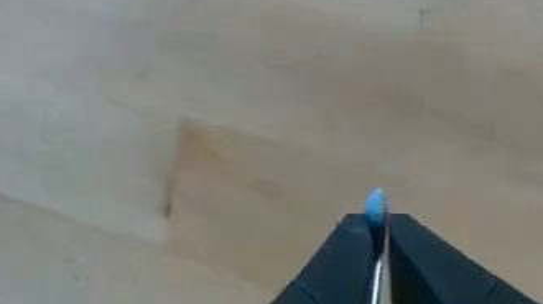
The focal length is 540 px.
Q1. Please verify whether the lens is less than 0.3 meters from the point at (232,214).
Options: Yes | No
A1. Yes

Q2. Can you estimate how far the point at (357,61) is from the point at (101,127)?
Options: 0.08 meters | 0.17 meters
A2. 0.08 meters

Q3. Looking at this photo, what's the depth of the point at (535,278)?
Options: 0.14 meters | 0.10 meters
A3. 0.14 meters

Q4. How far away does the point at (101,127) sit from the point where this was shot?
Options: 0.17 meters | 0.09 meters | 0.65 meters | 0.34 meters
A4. 0.17 meters

